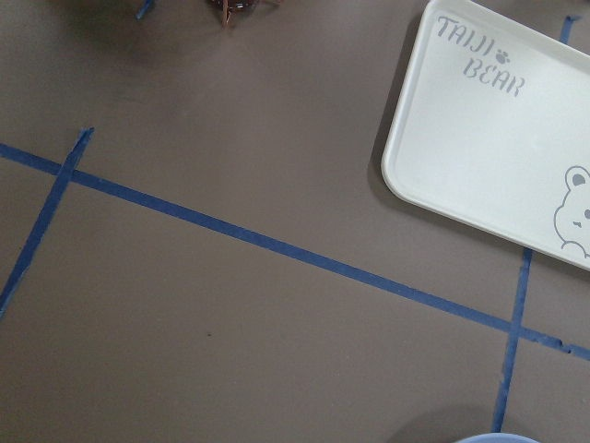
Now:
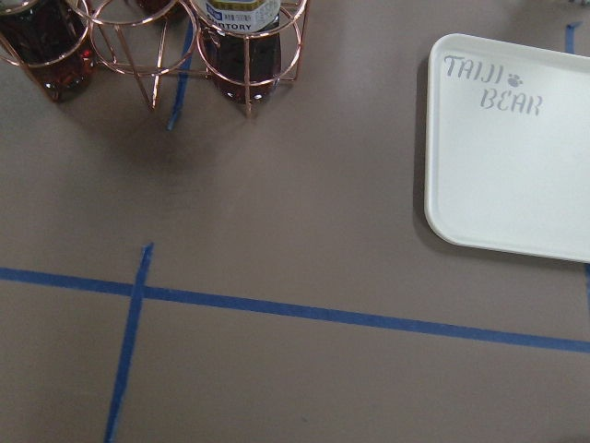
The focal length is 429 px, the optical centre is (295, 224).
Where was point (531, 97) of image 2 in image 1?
[514, 77]
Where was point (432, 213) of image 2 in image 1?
[388, 166]
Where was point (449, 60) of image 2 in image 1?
[443, 21]
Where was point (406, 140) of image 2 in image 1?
[379, 88]
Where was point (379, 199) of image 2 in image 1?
[338, 140]
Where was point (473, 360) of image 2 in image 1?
[393, 315]
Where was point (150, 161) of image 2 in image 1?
[110, 44]
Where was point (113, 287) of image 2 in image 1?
[42, 162]
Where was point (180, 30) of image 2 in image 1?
out of view
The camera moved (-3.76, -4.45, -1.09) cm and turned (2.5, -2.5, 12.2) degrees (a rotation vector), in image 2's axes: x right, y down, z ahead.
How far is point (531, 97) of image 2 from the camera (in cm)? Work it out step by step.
Match in image 1: (514, 77)
Lens distortion: small
Without the rotation = (514, 77) rotated by (-2.5, 2.5, -12.2) degrees = (500, 50)
Shift in y = 50 - 97 = -47 px
Pixels from centre = 50 - 224 = -174 px
Depth = (focal length * move down - pixels from centre * move ahead) / shift = (429 * (-4.45) - (-174) * (-1.09)) / (-47) = (-1909.05 - 189.66) / (-47) = -2098.71 / (-47) = 44.7 cm
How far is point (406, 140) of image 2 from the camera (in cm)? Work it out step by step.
Match in image 1: (379, 88)
Lens distortion: small
Without the rotation = (379, 88) rotated by (-2.5, 2.5, -12.2) degrees = (369, 91)
Shift in y = 91 - 140 = -49 px
Pixels from centre = 91 - 224 = -133 px
Depth = (focal length * move down - pixels from centre * move ahead) / shift = (429 * (-4.45) - (-133) * (-1.09)) / (-49) = (-1909.05 - 144.97) / (-49) = -2054.02 / (-49) = 41.9 cm
